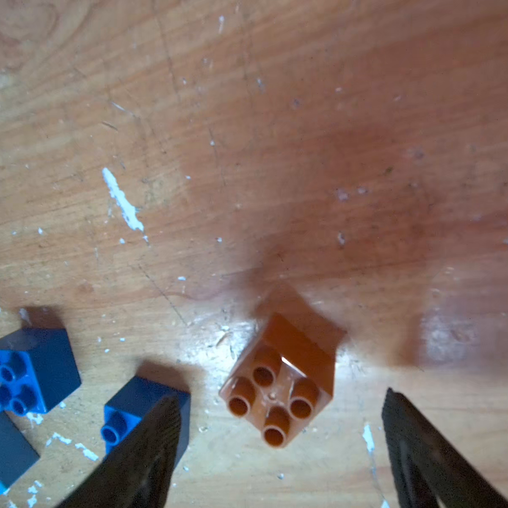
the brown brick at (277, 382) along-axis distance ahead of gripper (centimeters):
0.7
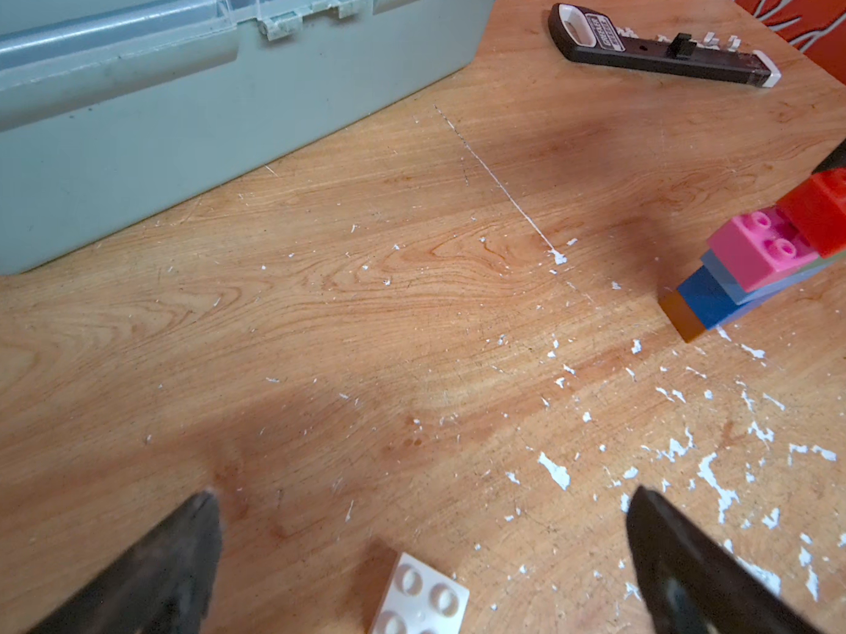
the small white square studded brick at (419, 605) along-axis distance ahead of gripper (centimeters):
3.1
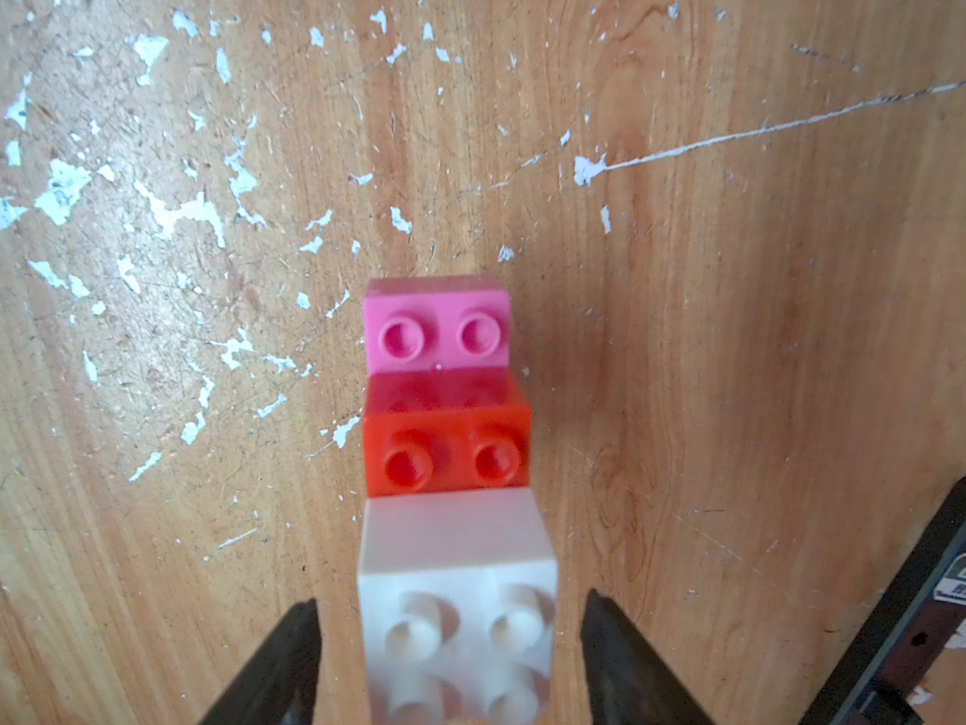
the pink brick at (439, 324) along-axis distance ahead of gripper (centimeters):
3.1
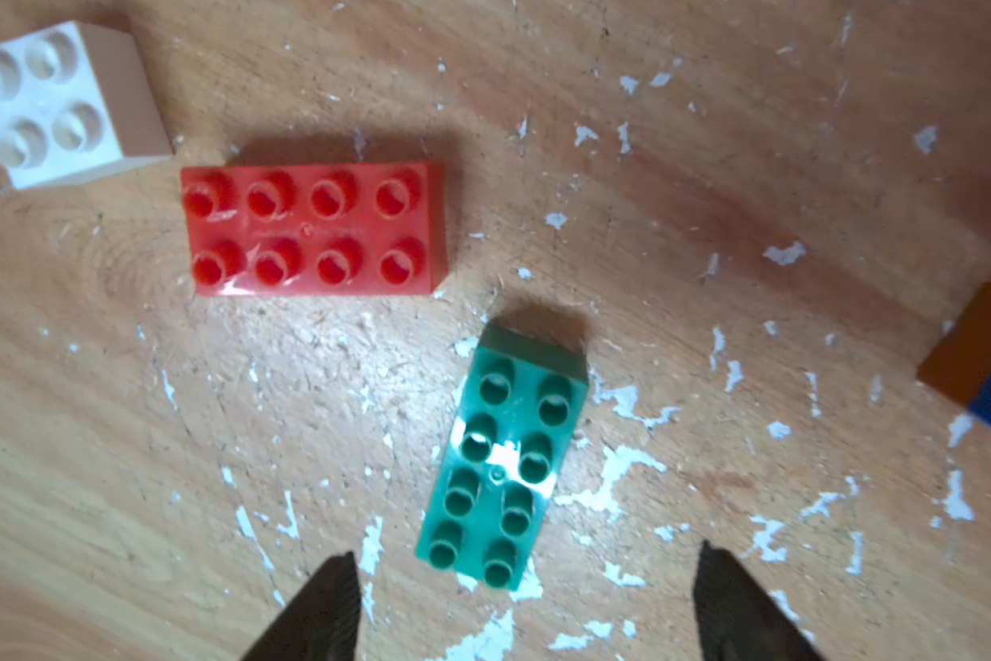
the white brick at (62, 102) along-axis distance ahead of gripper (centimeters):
7.4
